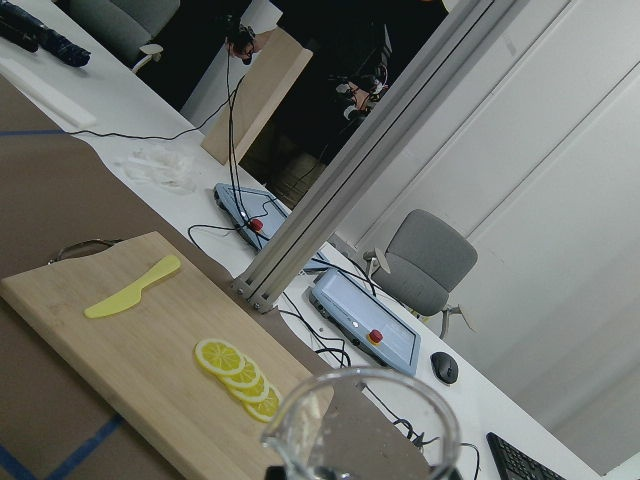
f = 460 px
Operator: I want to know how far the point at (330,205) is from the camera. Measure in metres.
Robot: The camera is 0.62 metres from the point at (330,205).
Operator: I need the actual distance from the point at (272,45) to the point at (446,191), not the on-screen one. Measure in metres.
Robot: Around 1.51 metres.
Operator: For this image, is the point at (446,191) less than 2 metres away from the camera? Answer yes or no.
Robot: No
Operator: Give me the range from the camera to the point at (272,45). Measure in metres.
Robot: The depth is 1.22 metres.
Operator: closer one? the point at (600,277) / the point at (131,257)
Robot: The point at (131,257), it seems.
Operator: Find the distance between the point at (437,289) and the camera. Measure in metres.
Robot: 2.21 metres, roughly.
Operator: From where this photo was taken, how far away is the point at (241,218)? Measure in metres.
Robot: Looks like 1.07 metres.
